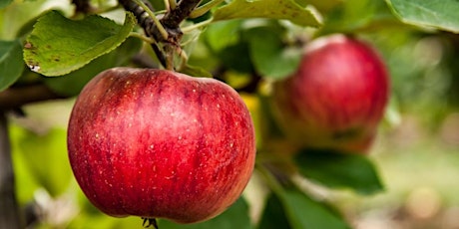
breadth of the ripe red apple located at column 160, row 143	76 mm
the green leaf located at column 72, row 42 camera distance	452 mm
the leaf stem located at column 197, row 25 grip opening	2 mm
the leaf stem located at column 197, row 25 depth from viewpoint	491 mm
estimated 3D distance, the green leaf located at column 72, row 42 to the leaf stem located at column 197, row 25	64 mm
